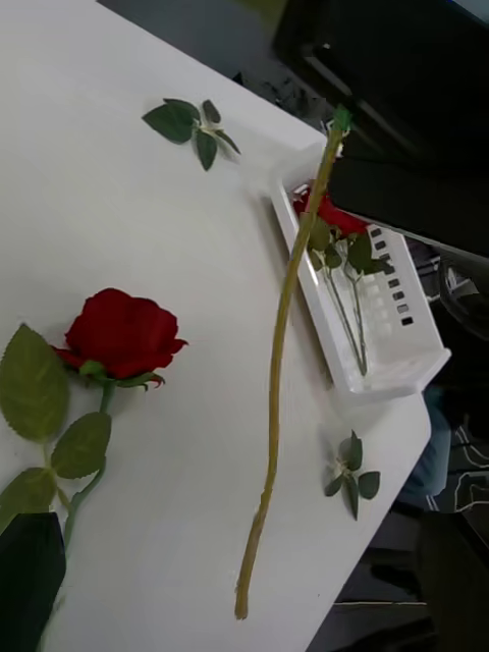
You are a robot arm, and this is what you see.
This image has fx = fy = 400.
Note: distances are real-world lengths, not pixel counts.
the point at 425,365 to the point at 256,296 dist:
29.8 centimetres
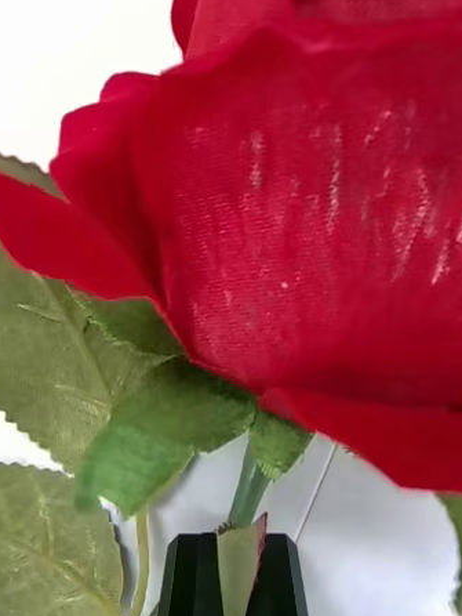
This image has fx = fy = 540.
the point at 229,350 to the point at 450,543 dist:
7.2 centimetres
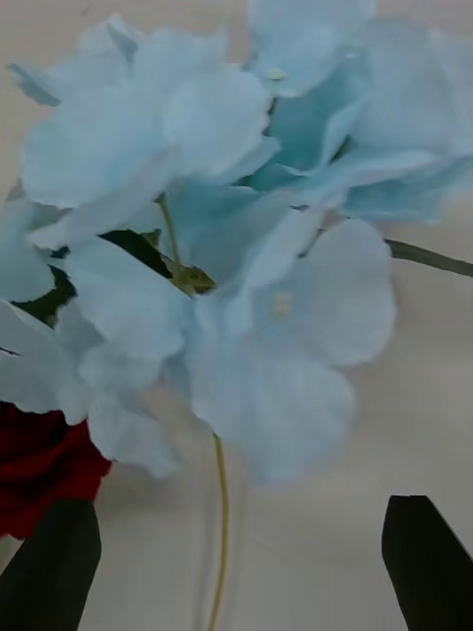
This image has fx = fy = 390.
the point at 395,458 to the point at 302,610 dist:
9.3 centimetres
